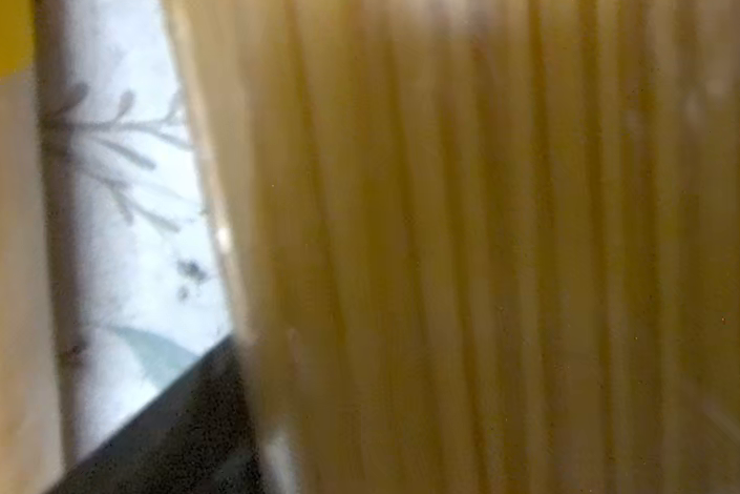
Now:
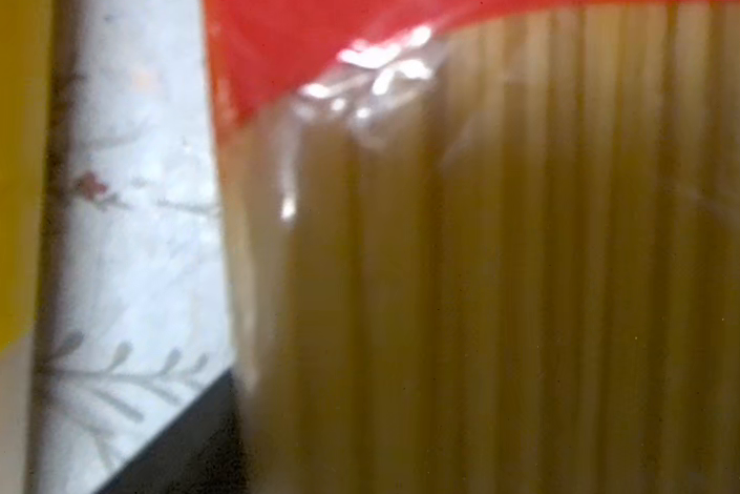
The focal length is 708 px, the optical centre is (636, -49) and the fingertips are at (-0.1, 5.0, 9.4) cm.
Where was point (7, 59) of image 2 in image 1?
out of view
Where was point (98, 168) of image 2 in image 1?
out of view
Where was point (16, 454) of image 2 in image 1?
[34, 206]
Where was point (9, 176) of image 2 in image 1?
out of view
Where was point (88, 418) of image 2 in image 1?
[103, 171]
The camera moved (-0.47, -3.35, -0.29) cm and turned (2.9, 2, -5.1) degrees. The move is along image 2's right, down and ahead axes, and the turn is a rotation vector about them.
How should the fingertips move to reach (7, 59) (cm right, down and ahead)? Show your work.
Same point in image 1: out of view, so can't triangulate
Depth ≈ 7.8 cm
Right of the camera = (x − centre x) × depth / focal length = (7 − 636) × 7.8 / 708 = -6.9 cm
Down from the camera = (y − centre y) × depth / focal length = (59 − (-49)) × 7.8 / 708 = 1.2 cm
From the fingertips = (right, down, depth) − fingertips = (-6.9, 1.2, 7.8) − (-0.1, 5.0, 9.4) = (-6.8, -3.8, -1.6) cm
Between the fingers? no
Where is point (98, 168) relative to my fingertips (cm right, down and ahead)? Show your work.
Same point in image 1: out of view, so can't triangulate
Depth ≈ 9.0 cm
Right of the camera ≈ -6.9 cm
Down from the camera ≈ 2.6 cm
From the fingertips = (right, down, depth) − fingertips = (-6.9, 2.6, 9.0) − (-0.1, 5.0, 9.4) = (-6.8, -2.4, -0.4) cm
Between the fingers? no
